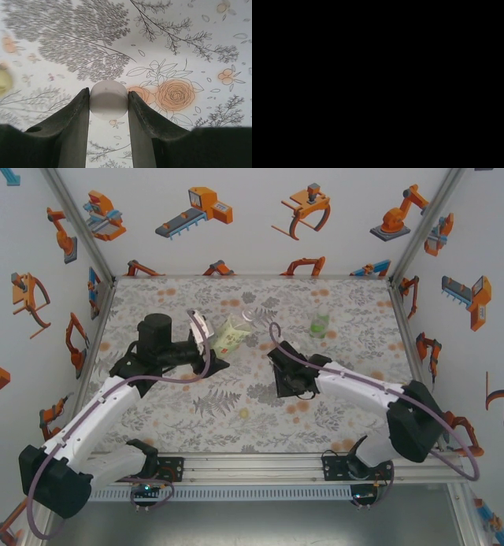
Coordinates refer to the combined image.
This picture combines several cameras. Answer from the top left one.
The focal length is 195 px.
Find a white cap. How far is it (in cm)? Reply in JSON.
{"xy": [109, 96], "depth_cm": 13.7}
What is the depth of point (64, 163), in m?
0.07
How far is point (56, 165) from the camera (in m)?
0.06
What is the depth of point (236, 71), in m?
0.18
